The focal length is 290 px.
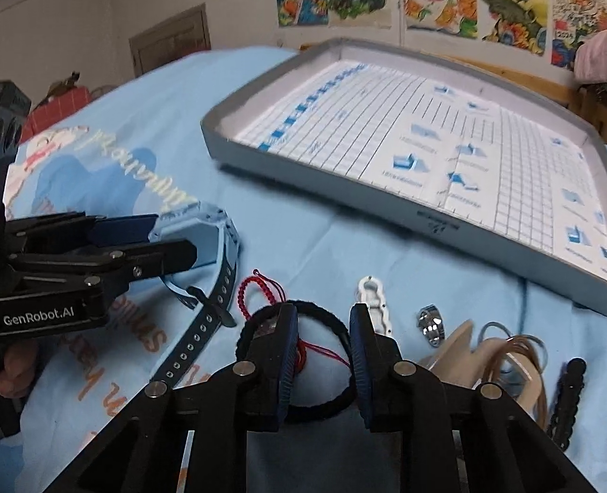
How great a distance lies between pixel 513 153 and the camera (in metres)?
0.20

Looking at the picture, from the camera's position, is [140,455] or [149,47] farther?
[149,47]

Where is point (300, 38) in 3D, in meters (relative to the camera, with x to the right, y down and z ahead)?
(-0.027, -0.881, 1.006)

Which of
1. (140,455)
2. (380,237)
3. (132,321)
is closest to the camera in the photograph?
(140,455)

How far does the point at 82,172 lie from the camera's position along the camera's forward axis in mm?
214

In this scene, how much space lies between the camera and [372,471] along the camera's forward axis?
8.3 cm

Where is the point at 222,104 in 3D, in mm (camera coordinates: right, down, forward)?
(-71, -120, 220)

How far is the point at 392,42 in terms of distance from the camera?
847mm

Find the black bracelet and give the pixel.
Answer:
(312, 359)

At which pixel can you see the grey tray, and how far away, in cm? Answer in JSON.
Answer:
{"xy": [412, 207], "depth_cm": 14.5}

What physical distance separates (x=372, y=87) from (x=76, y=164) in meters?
0.31

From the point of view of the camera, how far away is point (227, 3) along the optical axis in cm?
102.2

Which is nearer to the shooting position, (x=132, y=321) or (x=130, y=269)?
(x=130, y=269)

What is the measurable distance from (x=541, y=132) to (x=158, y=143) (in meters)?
0.39

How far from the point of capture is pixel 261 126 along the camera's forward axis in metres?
0.25

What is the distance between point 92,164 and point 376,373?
292 mm

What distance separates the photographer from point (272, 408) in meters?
0.07

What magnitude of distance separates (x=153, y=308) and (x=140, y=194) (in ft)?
0.36

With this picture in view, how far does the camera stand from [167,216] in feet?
0.52
